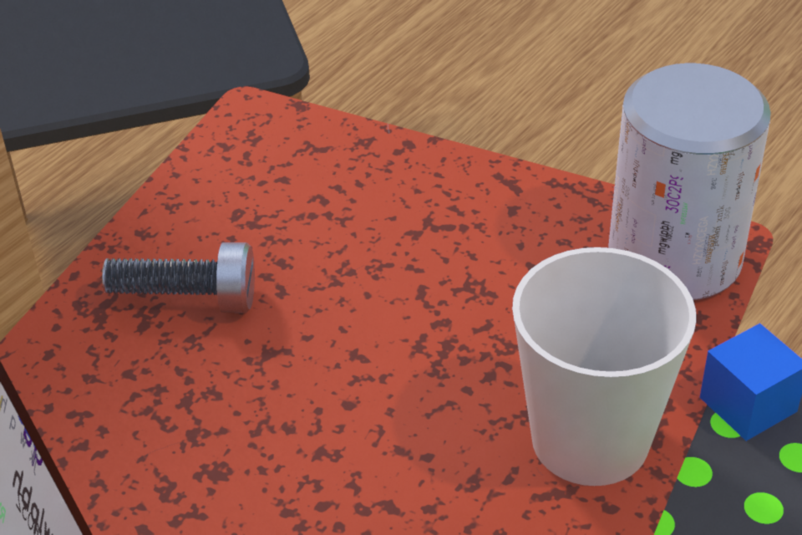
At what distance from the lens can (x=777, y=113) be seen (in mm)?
2428

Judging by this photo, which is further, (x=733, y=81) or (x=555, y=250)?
(x=555, y=250)

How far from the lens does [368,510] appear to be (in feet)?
2.269

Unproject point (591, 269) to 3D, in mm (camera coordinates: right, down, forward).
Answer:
(90, 1, 691)

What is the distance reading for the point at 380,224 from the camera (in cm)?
84.0

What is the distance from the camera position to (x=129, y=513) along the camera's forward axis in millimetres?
693

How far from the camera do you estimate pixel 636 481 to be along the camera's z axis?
701mm

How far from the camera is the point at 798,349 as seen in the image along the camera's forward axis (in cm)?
203.7

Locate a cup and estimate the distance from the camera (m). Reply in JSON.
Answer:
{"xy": [599, 333], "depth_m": 0.713}

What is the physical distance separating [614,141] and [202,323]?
5.509 feet

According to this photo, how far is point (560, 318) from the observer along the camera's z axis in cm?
70.3

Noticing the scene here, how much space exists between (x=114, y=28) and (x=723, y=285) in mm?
1224

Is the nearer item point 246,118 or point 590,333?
point 590,333

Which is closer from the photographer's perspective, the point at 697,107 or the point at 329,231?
the point at 697,107

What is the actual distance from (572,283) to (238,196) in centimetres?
25.0

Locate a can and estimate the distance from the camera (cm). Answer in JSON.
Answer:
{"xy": [689, 172], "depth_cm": 72.3}

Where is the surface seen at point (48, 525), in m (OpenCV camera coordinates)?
(-0.145, 0.106, 0.596)

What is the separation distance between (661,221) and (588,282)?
77mm

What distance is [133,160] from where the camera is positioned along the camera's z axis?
237.5 centimetres
